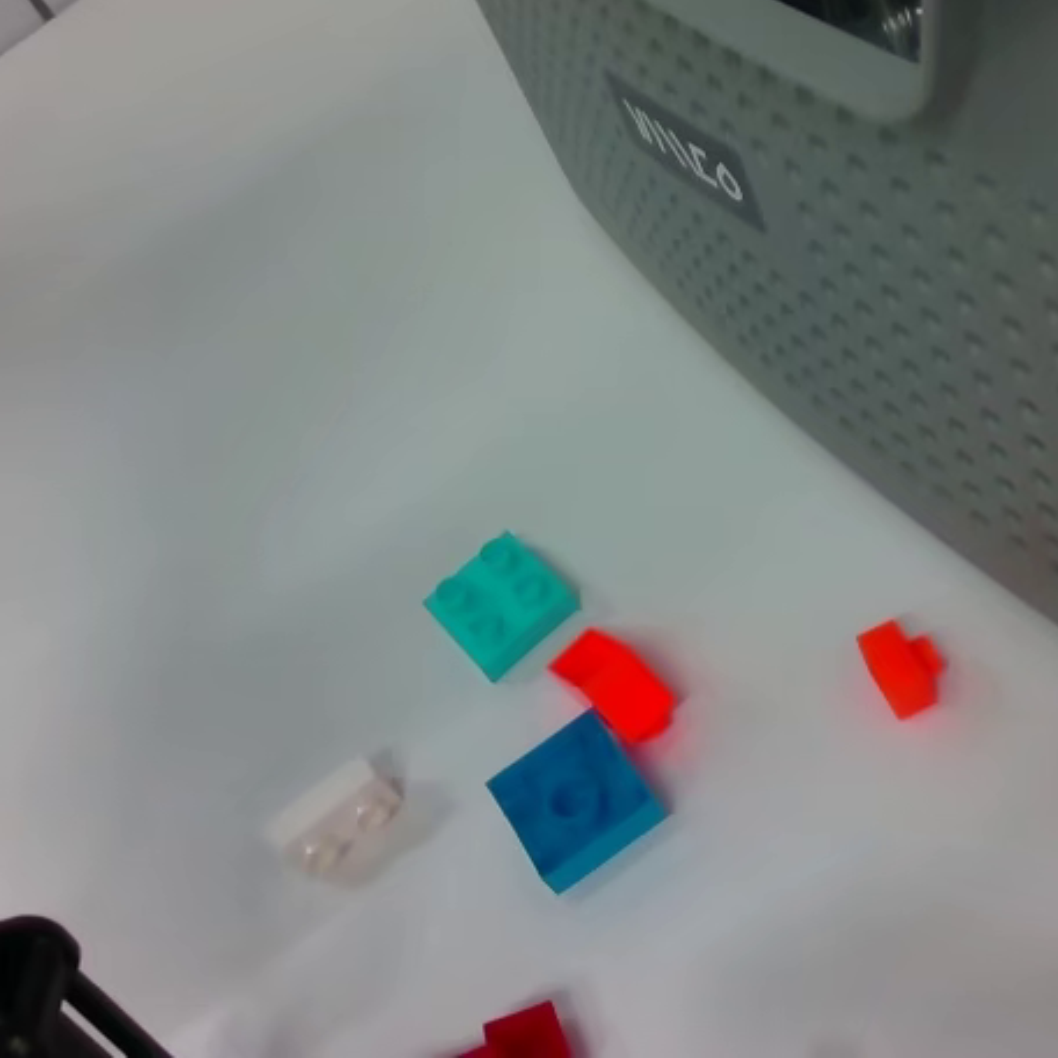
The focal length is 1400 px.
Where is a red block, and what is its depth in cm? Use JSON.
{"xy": [899, 667], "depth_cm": 31.3}
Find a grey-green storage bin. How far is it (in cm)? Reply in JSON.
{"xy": [970, 249], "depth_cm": 22.3}
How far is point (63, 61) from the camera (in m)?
0.693
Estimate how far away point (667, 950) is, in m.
0.312
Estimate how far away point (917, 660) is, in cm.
31.5
